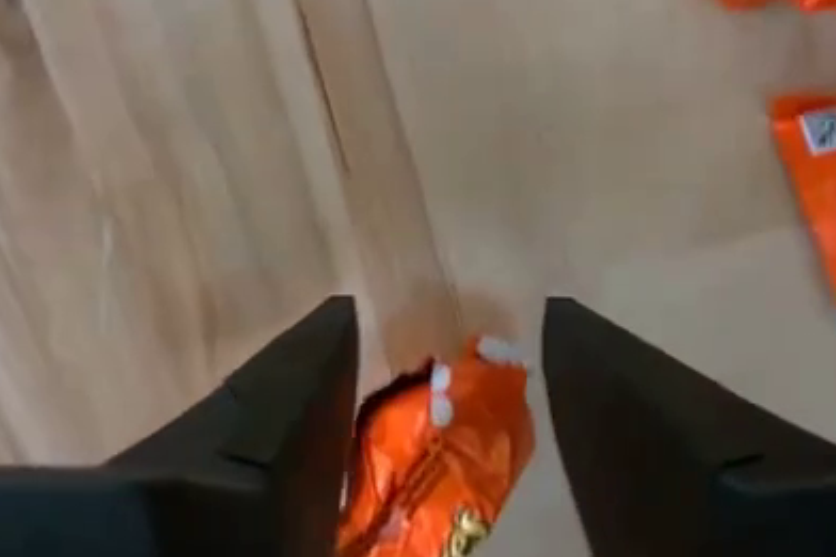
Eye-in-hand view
the crumpled wrapper at (502, 432) side relative to gripper (left/right):
Right.
alignment offset from the tool axis to the small orange candy at (433, 466):
Left 0.3 cm, down 3.5 cm.
wrist cam up-down from the gripper axis to the crumpled wrapper at (502, 432):
Down 3.2 cm.
fingertip plane to the crumpled wrapper at (502, 432):
1.7 cm.
